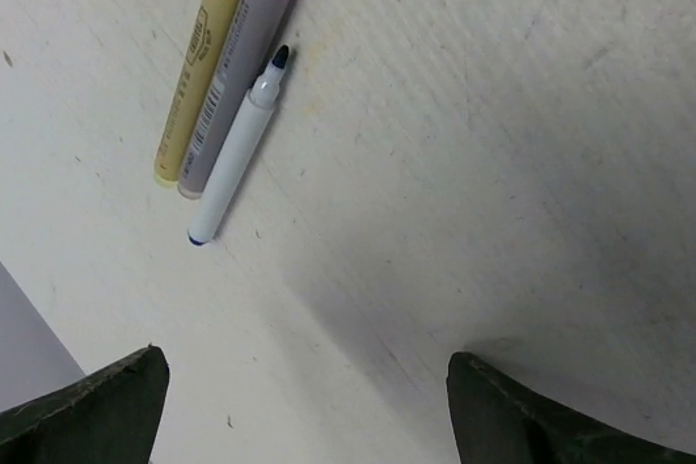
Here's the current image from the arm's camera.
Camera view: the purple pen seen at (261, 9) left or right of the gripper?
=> left
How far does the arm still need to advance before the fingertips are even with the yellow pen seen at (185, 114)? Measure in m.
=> 0.067 m
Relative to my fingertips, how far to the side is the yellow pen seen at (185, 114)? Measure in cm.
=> left: 3.9 cm
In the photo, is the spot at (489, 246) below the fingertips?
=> no
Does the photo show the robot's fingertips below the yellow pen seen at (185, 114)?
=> yes
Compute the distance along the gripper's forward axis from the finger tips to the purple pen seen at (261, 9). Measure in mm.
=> 53 mm
